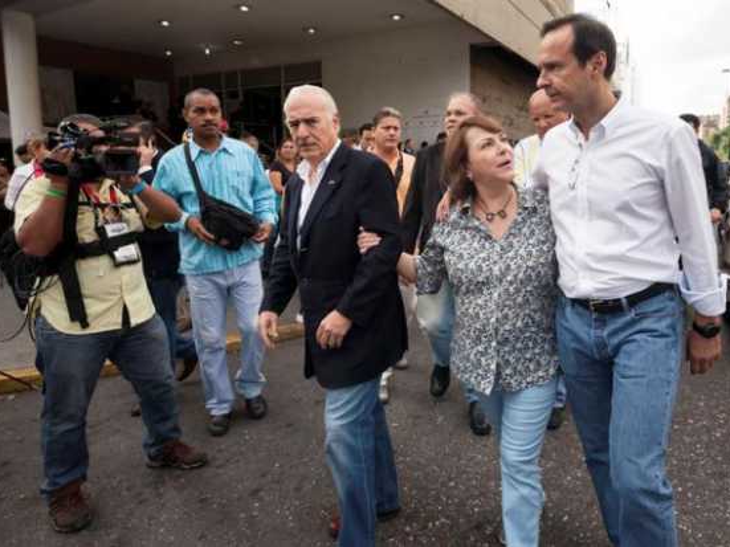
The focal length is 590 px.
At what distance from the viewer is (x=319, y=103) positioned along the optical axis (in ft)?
7.71

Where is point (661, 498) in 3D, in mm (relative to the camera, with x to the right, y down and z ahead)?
(931, 707, 1860)

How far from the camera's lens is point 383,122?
4.51 meters

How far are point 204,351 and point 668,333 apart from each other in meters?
2.81

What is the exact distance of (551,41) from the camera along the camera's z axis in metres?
1.94

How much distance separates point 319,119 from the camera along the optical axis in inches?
93.0

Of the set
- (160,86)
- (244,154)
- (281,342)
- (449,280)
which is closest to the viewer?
(449,280)

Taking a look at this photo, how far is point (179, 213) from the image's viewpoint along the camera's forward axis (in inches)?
123

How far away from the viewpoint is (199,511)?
2.94 m

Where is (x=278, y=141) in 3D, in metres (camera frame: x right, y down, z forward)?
(-2.69, -4.14, 18.45)

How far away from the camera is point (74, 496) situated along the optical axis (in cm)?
287

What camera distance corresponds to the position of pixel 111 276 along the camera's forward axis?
9.40ft

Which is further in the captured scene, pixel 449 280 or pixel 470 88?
pixel 470 88

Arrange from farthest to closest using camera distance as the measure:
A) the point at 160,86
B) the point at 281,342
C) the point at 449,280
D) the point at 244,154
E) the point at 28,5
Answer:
the point at 160,86
the point at 28,5
the point at 281,342
the point at 244,154
the point at 449,280

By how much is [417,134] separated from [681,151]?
45.0 ft

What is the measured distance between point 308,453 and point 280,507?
0.57 m

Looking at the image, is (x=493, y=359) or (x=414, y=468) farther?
(x=414, y=468)

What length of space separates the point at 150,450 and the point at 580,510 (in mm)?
2312

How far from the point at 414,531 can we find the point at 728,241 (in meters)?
4.29

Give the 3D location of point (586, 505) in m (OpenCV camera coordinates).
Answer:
(1.06, 1.12, 2.85)

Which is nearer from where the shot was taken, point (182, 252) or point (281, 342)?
point (182, 252)

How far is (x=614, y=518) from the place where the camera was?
2265mm

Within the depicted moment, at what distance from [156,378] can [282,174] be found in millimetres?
4623
